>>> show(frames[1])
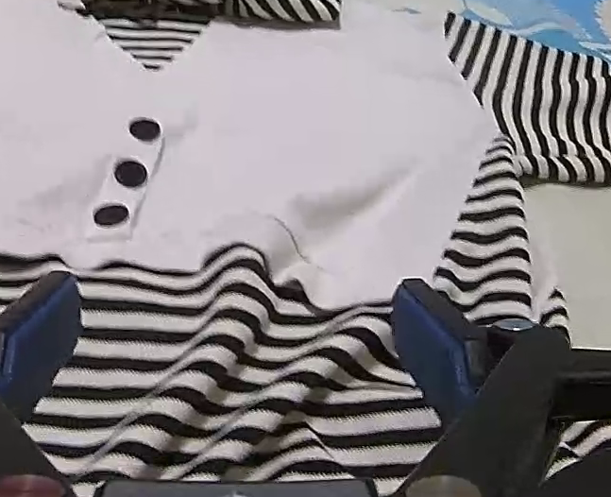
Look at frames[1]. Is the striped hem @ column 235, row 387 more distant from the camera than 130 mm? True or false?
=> true
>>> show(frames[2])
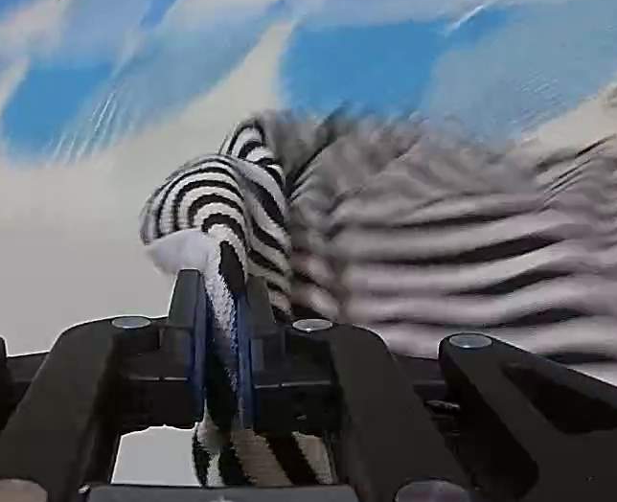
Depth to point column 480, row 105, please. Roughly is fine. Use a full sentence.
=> Measured from the camera, point column 480, row 105 is 438 mm away.
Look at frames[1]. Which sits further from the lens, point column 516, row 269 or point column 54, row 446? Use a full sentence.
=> Given point column 54, row 446 and point column 516, row 269, the farther one from the lens is point column 516, row 269.
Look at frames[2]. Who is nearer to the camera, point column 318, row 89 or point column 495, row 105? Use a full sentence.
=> Of point column 318, row 89 and point column 495, row 105, the one in front from the camera's view is point column 495, row 105.
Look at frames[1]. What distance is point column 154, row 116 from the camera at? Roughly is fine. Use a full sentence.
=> Seen from the camera, point column 154, row 116 lies at a depth of 470 mm.
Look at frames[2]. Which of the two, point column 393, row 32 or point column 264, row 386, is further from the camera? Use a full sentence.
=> Of point column 393, row 32 and point column 264, row 386, the one sitting further away is point column 393, row 32.
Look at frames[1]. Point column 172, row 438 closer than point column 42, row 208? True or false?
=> true
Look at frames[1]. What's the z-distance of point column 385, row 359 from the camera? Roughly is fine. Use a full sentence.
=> From where the picture was taken, point column 385, row 359 is about 348 mm away.
